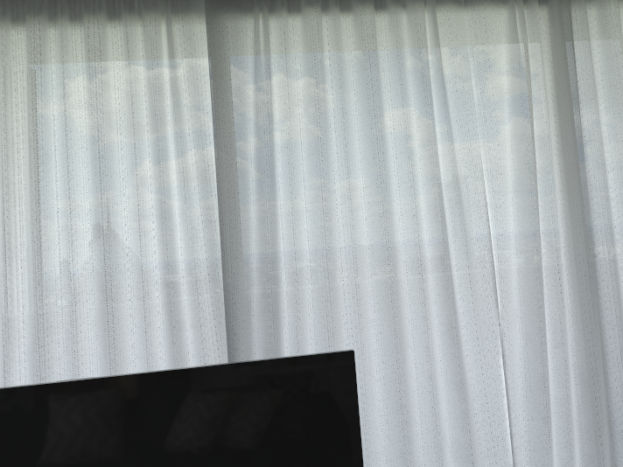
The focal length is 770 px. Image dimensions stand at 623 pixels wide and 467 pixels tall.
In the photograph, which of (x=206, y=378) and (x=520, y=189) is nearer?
(x=206, y=378)

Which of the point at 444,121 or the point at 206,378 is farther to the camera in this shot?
the point at 444,121

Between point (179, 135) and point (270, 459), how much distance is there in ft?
5.36

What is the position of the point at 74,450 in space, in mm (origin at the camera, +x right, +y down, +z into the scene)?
(-502, 459, 1739)

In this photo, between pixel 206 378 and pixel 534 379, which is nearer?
pixel 206 378

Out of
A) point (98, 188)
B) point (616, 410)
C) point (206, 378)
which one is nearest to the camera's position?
point (206, 378)

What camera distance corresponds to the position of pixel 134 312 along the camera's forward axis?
312cm

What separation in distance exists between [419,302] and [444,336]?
0.57 feet

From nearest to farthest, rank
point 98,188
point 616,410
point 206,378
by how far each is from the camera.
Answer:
point 206,378, point 98,188, point 616,410

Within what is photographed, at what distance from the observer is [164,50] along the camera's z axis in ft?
10.3

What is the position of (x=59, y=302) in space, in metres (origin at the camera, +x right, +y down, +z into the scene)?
(-0.97, 0.26, 3.08)

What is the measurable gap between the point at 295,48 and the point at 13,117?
1.14 meters

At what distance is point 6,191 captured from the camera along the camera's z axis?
9.96 feet

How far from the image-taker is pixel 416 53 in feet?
10.4

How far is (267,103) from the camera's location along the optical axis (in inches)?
121

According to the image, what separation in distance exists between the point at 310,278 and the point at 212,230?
44 cm

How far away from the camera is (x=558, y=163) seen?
129 inches

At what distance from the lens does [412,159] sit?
3161mm

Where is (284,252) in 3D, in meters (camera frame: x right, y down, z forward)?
(-0.11, 0.07, 3.15)

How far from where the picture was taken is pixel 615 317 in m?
3.24

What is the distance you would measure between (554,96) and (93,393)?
7.75 feet

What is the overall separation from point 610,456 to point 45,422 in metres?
2.42

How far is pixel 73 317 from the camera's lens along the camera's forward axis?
10.0 ft
